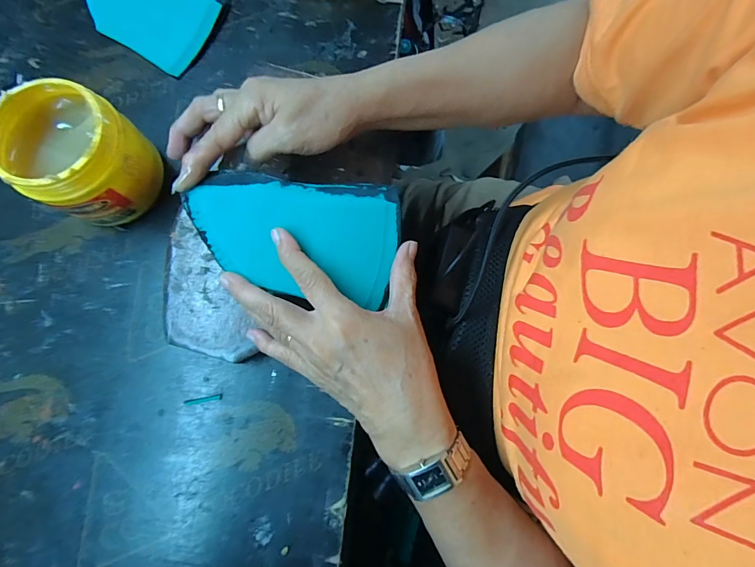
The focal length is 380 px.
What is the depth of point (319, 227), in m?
0.28
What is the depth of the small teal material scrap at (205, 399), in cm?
32.6
